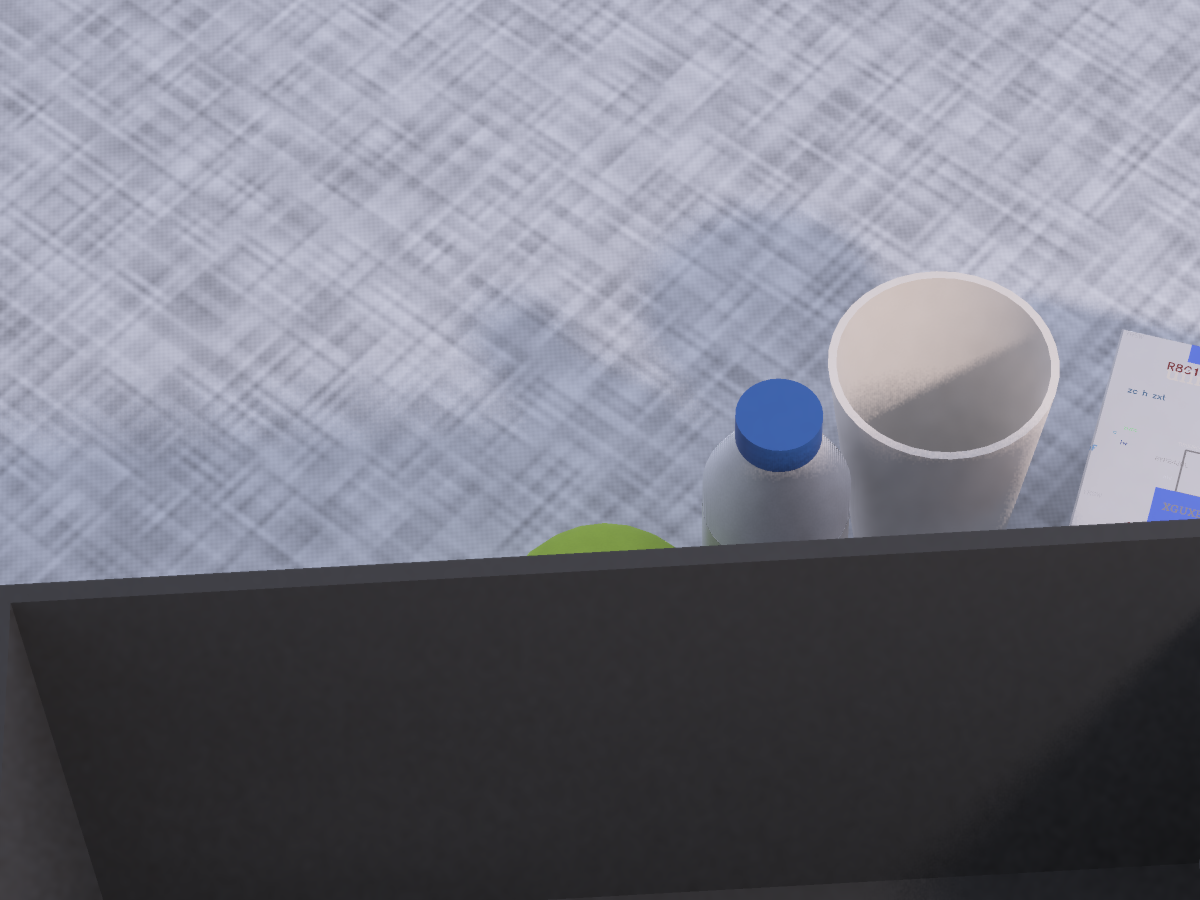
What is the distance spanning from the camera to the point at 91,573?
1.315 meters

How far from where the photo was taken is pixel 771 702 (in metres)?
1.122

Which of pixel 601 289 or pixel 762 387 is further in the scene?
pixel 601 289

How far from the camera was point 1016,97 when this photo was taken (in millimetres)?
1436

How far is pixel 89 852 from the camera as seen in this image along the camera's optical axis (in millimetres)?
1183

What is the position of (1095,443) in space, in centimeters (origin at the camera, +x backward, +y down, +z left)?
(-126.0, -0.2, -18.0)

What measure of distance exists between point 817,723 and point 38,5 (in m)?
0.539

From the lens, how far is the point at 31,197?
1.418 metres

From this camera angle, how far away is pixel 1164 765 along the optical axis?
117.1cm

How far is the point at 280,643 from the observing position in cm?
107.6

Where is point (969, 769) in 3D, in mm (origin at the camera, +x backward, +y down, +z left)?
(-1166, 108, -124)

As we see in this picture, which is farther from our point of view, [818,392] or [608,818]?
[818,392]

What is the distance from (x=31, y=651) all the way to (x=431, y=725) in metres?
0.134

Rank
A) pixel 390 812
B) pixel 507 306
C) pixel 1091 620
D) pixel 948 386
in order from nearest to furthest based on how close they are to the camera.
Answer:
pixel 1091 620 → pixel 390 812 → pixel 948 386 → pixel 507 306

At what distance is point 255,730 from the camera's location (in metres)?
1.120

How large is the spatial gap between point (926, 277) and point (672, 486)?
0.464 feet

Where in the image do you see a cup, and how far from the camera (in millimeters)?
[939, 397], 1302 millimeters

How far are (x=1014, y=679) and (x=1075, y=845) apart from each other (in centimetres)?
12.2
